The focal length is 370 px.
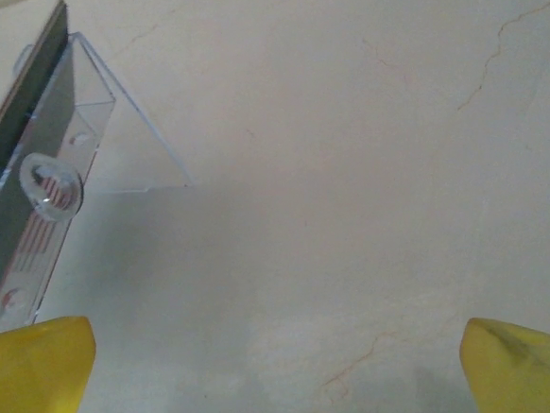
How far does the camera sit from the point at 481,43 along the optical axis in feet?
0.681

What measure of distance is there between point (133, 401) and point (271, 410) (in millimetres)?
60

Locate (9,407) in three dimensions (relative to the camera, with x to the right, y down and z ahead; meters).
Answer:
(-0.049, 0.037, 0.068)

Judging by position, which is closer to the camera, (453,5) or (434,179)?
(434,179)

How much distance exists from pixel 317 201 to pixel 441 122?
7.6 centimetres

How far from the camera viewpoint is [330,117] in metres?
0.205

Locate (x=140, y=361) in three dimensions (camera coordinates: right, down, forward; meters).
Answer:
(-0.060, 0.069, 0.164)

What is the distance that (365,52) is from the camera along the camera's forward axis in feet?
0.731

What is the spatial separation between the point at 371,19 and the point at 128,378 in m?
0.243

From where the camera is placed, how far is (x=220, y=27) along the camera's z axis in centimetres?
26.4

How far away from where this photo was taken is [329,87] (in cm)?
21.5

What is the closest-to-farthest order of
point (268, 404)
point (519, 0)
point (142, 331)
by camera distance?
point (268, 404) < point (142, 331) < point (519, 0)

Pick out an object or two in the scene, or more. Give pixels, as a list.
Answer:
- clear stand [76, 146]

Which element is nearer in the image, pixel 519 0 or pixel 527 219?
pixel 527 219

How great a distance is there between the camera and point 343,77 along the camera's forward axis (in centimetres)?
21.7

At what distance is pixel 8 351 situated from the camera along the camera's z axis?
7.3 centimetres

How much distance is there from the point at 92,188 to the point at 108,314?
79mm

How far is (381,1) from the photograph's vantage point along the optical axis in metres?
0.241
